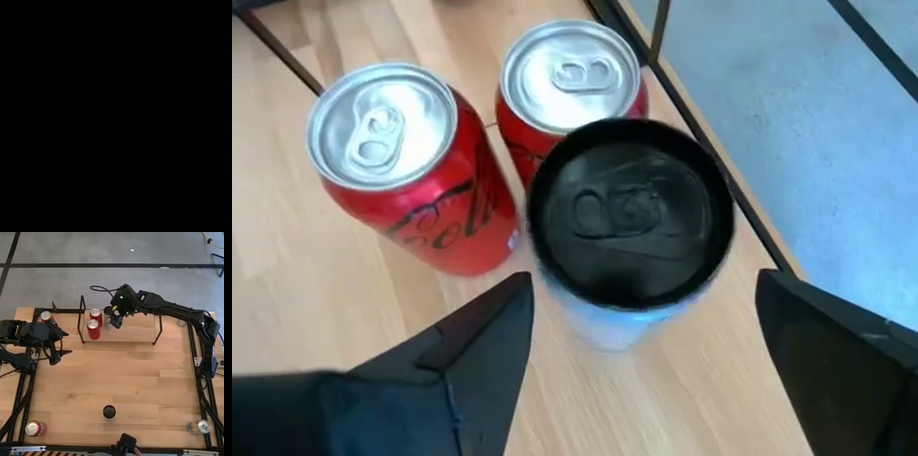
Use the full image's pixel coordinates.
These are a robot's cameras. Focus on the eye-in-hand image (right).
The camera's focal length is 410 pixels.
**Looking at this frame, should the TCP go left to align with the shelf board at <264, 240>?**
Yes

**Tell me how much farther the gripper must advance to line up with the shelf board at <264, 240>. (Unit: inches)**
Approx. 7.1 inches

